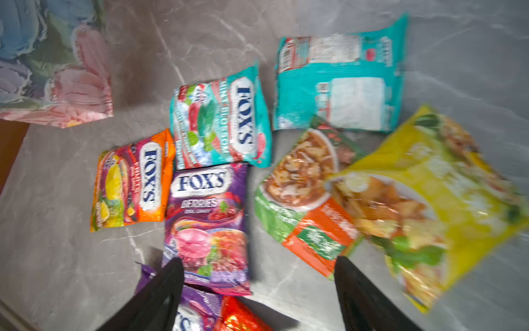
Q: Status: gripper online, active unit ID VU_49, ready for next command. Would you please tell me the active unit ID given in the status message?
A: The active unit ID is VU_49.
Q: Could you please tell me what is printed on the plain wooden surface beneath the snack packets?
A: The surface beneath the packets is not wooden; it is grey with a marble-like pattern.
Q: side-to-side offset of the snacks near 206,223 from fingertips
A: 6.2 centimeters left
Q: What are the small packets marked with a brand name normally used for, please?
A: Holding snacks or sweets
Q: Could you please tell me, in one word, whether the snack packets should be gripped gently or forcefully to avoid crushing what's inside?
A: Gently
